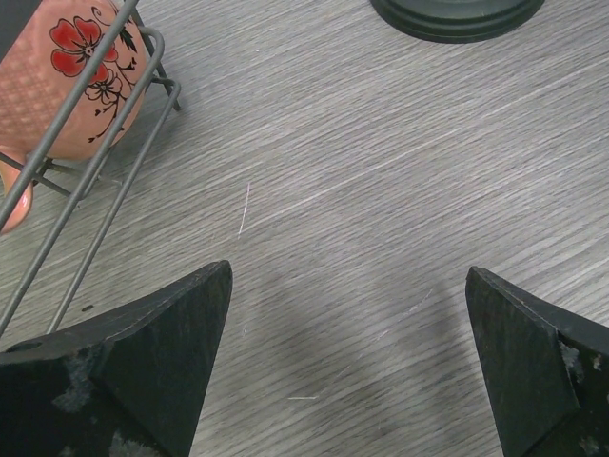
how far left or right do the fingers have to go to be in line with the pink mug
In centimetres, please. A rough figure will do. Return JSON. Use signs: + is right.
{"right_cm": -12}

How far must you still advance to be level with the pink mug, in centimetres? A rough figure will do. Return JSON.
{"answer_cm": 4}

